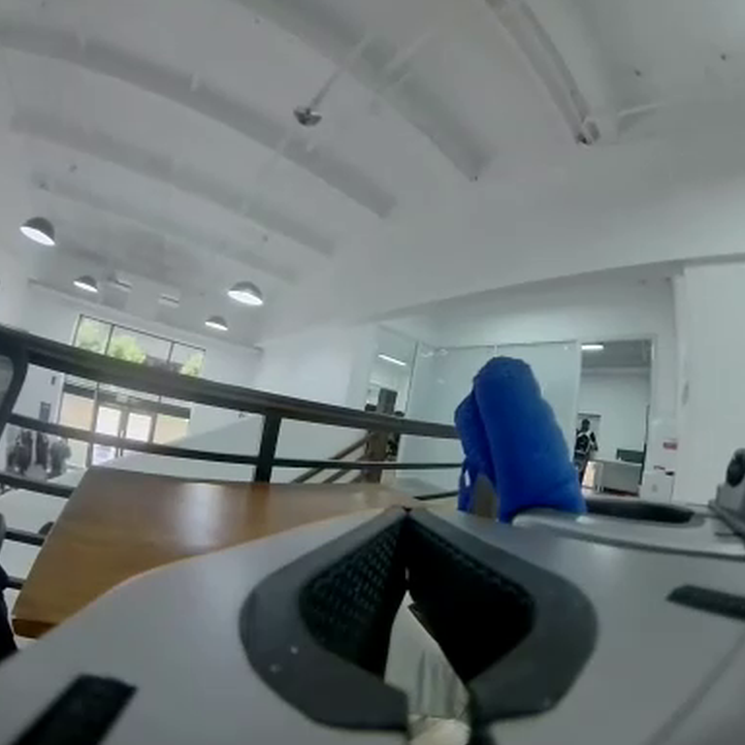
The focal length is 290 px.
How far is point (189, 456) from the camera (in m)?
0.77
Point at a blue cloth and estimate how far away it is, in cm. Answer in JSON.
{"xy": [515, 447], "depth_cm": 12.7}
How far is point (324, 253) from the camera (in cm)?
453.2
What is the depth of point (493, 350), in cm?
424.3
